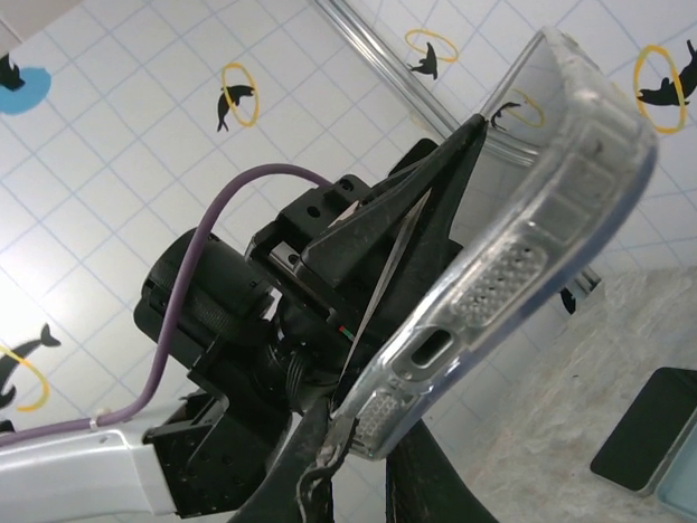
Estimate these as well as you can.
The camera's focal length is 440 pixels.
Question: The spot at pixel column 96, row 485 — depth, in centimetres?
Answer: 26.7 centimetres

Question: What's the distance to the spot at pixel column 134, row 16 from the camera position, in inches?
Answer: 28.5 inches

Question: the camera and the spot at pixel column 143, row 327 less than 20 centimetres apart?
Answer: no

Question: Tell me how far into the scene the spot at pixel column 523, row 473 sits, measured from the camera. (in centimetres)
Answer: 53.1 centimetres

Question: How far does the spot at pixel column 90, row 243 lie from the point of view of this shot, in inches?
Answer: 26.9 inches

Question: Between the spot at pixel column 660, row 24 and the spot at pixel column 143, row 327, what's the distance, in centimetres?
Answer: 54.1 centimetres

